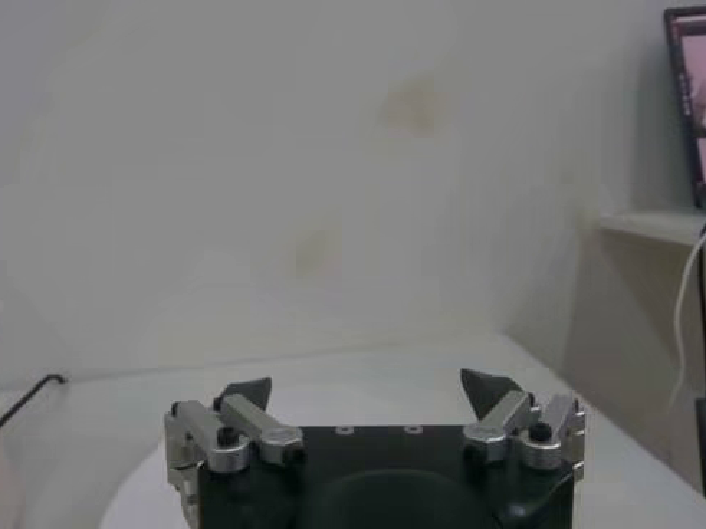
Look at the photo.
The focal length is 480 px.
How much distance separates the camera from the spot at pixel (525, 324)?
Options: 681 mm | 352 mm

681 mm

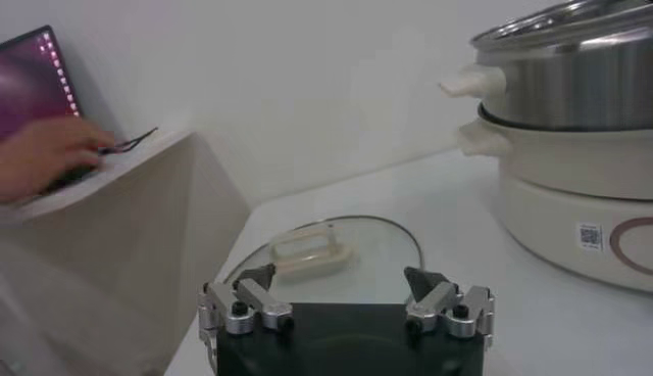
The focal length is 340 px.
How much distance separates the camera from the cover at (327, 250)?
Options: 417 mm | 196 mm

417 mm

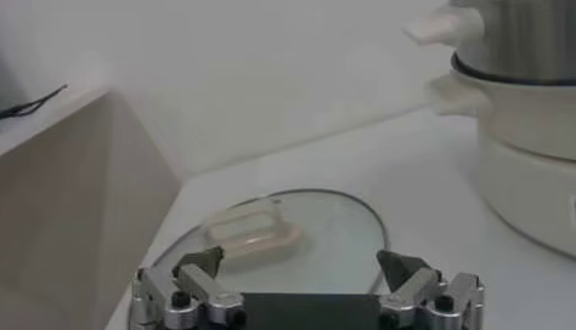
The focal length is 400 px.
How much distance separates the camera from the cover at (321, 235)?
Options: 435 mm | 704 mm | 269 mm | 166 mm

435 mm

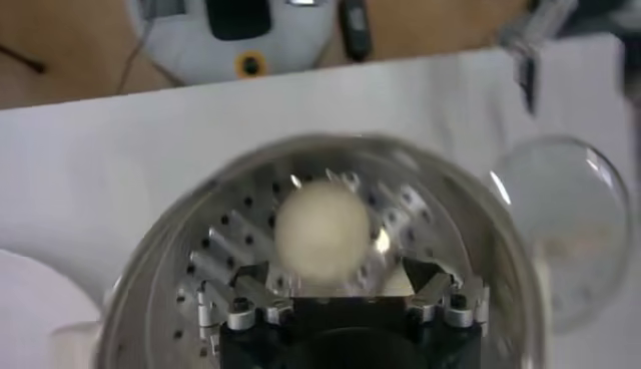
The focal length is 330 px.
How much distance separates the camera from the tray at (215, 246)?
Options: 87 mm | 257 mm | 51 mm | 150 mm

257 mm

